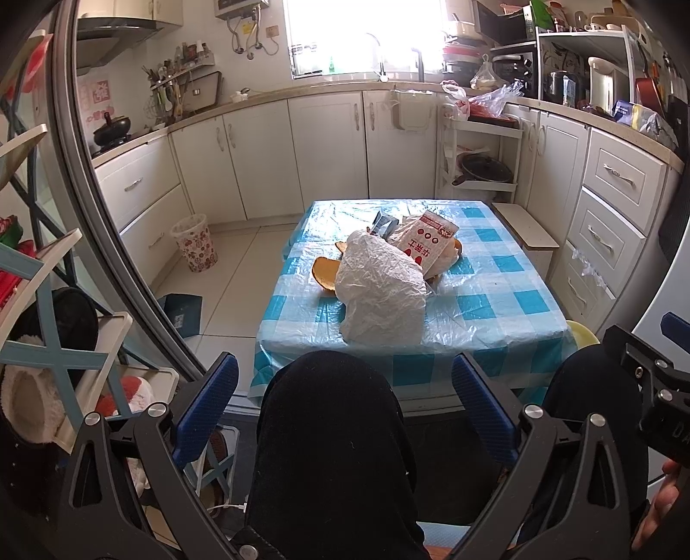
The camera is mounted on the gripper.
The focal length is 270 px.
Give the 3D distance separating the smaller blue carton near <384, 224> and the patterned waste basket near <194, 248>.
Roughly 109 cm.
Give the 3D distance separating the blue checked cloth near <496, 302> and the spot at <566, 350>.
Roughly 15 cm.
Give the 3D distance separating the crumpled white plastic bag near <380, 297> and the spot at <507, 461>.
Roughly 29 cm.
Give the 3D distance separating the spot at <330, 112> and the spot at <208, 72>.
Roughly 113 cm.
